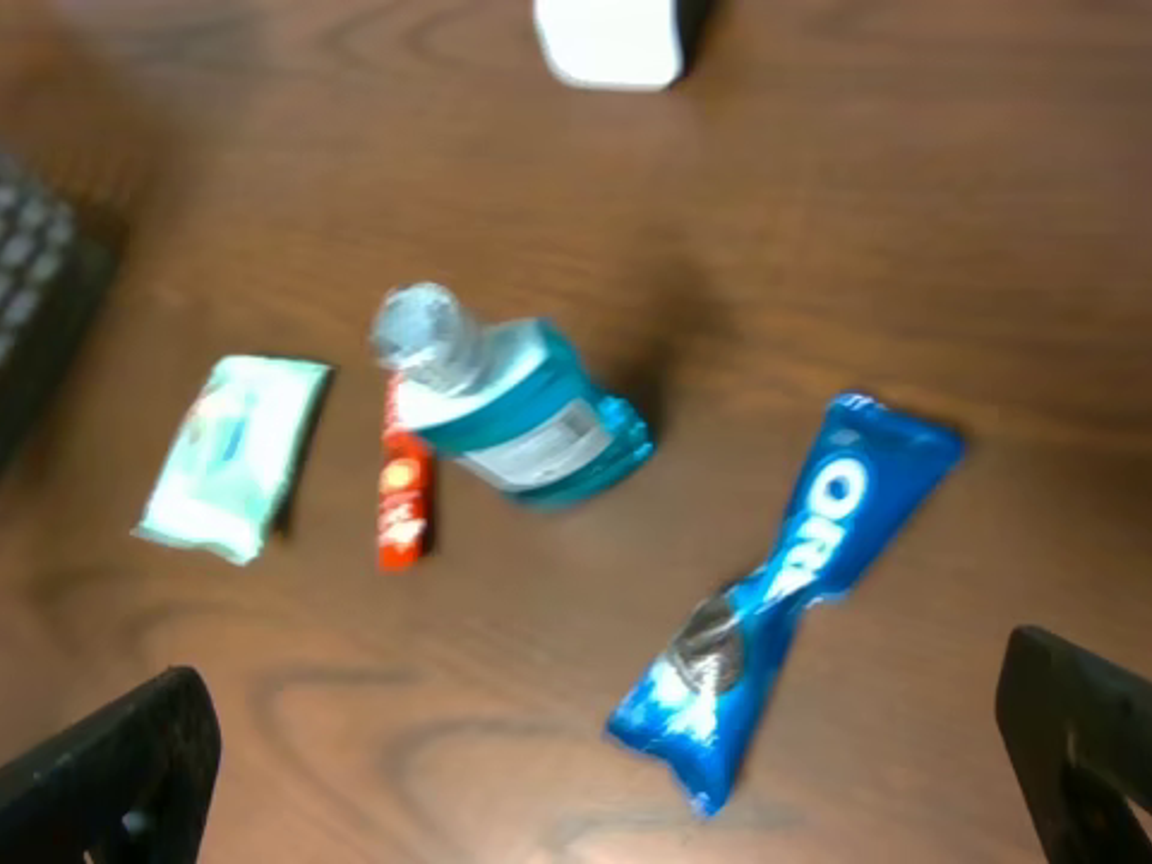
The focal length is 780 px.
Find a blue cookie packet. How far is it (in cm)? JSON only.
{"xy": [882, 459], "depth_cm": 33.3}
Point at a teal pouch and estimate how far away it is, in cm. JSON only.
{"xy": [231, 466], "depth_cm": 46.0}
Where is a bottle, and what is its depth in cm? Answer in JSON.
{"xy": [498, 397], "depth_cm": 29.0}
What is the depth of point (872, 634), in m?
0.337
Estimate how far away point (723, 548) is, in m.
0.372
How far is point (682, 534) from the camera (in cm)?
38.2
